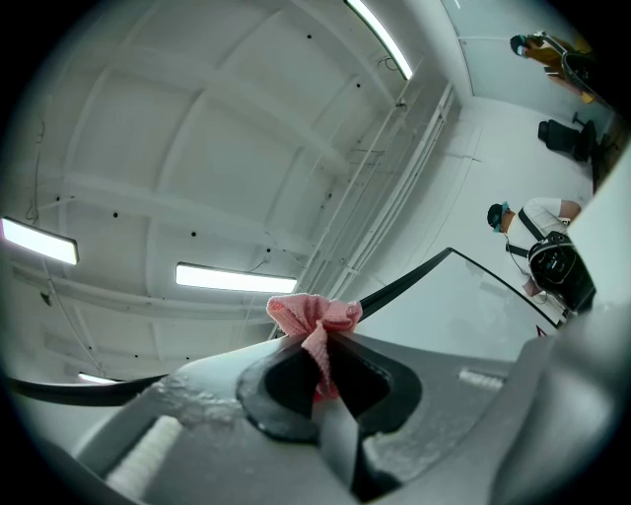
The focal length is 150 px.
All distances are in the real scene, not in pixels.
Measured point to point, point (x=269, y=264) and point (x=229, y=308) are 1017 mm apart.
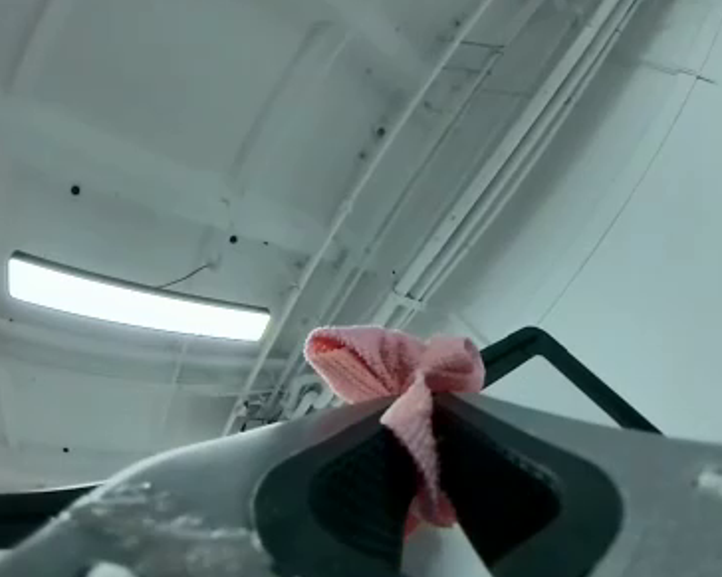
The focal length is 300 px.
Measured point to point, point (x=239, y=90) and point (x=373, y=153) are 1132 mm apart.
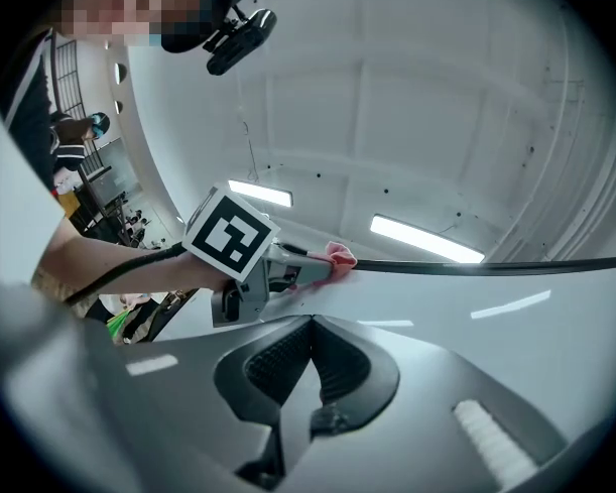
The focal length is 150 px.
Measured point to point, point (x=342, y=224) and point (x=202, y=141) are 3406 mm apart.
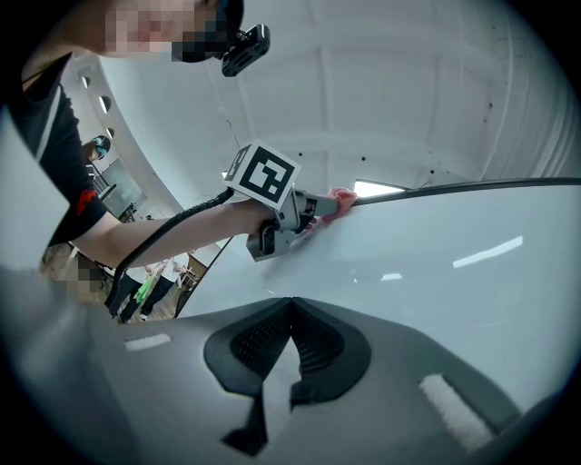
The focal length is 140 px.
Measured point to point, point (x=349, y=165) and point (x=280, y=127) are 1364 mm apart.
